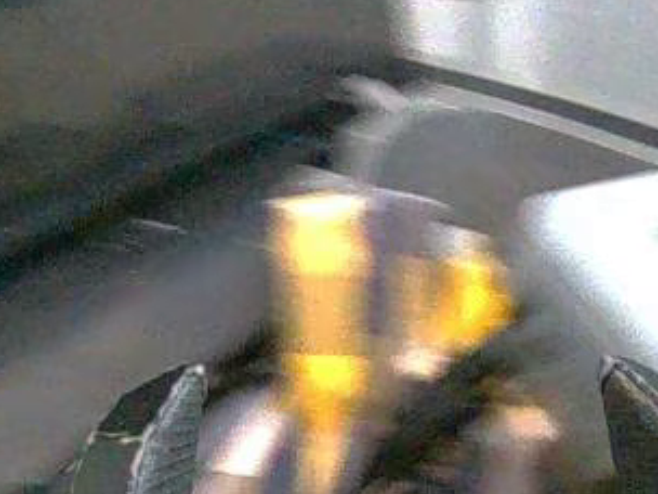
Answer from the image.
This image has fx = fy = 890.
Operator: Distance of point <607, 378> from the lens (centimetres)?
Robot: Estimated at 11.1 cm.
Operator: Need depth of point <247, 258> from the camera. Report lengths in centimetres.
Robot: The depth is 39.7 cm.
Operator: How far is point <247, 258> to point <353, 258> (centimetres)?
Robot: It's about 6.2 cm.
